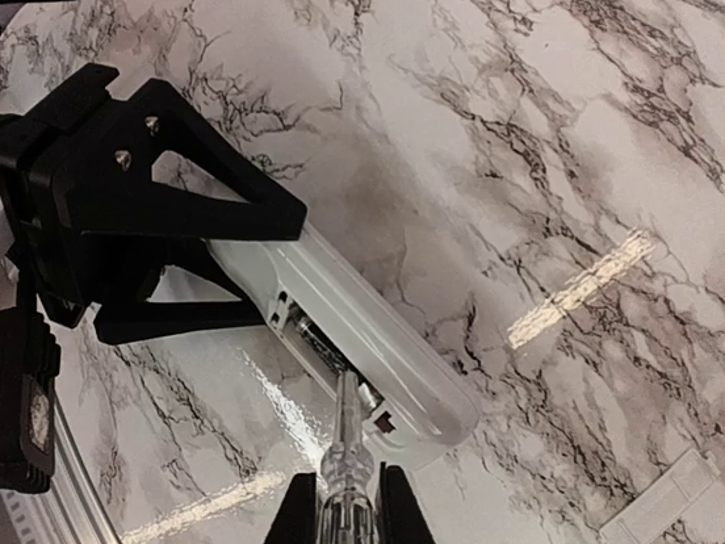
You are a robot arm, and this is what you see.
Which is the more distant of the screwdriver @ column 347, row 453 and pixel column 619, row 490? pixel column 619, row 490
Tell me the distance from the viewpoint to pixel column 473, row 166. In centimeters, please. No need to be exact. 20
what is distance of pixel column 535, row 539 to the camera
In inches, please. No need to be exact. 7
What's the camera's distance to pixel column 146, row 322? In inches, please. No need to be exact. 7
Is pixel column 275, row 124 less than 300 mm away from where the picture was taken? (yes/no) Yes.
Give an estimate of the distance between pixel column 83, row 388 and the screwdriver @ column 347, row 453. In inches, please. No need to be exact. 9
